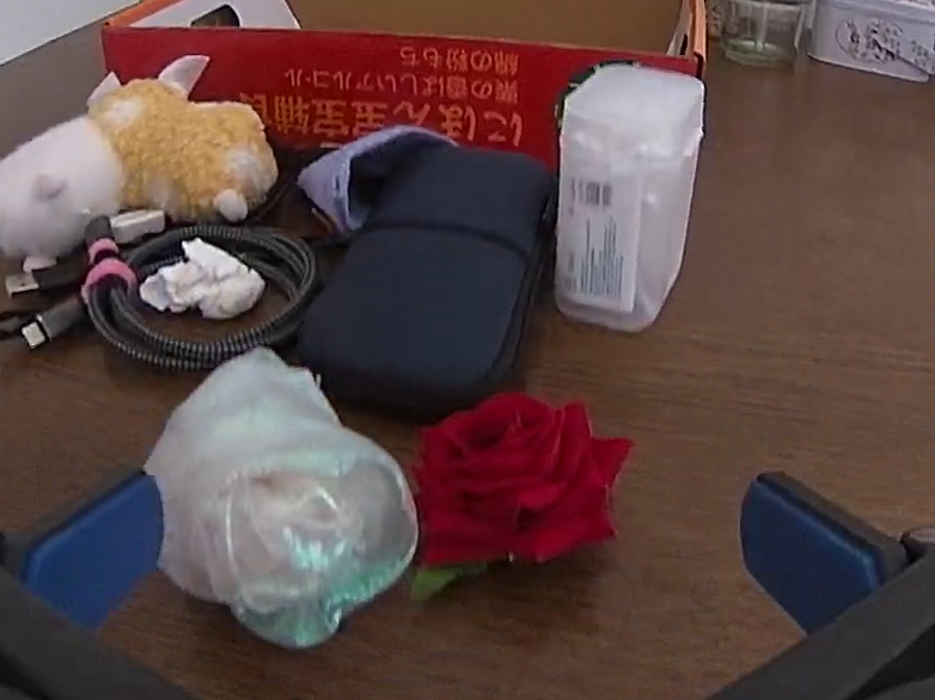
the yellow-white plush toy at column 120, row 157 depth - 37 cm
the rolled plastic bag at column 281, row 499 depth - 18 cm
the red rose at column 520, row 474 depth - 21 cm
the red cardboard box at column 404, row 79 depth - 44 cm
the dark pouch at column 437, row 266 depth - 30 cm
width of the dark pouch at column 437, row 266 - 7 cm
